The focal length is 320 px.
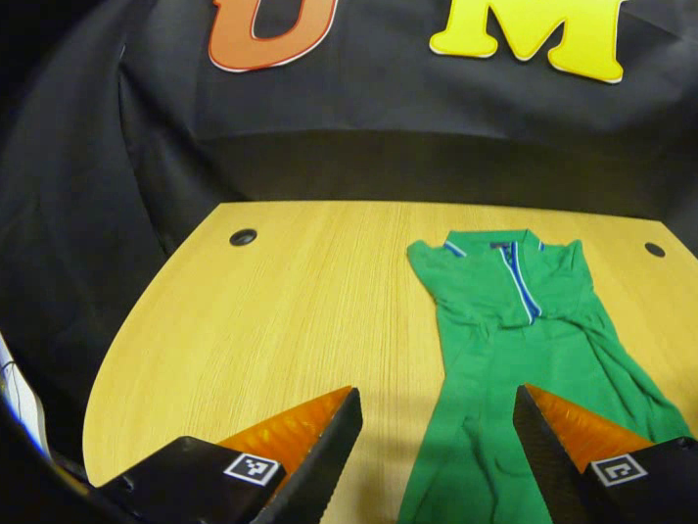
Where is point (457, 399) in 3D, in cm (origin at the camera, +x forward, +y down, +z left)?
(26.7, 15.5, -9.8)

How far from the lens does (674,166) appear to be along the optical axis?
343 millimetres

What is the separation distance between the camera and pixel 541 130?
1.362ft

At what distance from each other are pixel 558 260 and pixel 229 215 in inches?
24.64

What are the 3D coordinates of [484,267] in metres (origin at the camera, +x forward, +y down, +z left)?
(0.420, 0.010, -0.194)

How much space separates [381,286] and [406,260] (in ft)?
0.24

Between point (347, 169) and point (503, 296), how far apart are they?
1.214ft

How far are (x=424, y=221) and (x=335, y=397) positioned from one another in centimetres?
45.9

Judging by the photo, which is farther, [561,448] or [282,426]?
[282,426]

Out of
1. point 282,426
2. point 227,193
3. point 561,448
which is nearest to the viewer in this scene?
point 561,448

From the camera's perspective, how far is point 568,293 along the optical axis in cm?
34.6

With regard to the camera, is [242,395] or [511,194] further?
[511,194]

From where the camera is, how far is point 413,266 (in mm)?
446

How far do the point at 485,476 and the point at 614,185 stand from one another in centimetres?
63.2

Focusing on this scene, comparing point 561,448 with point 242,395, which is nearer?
point 561,448

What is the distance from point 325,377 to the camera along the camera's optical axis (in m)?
0.32

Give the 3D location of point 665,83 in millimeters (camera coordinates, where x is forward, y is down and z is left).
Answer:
(248, -395, -522)

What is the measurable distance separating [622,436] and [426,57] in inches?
21.52

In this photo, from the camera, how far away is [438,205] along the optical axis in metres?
0.58

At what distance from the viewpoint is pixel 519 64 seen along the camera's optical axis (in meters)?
0.34

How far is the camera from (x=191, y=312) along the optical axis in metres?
0.42

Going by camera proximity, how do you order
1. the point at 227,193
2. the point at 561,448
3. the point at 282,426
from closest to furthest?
the point at 561,448 < the point at 282,426 < the point at 227,193

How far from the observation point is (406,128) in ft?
1.56
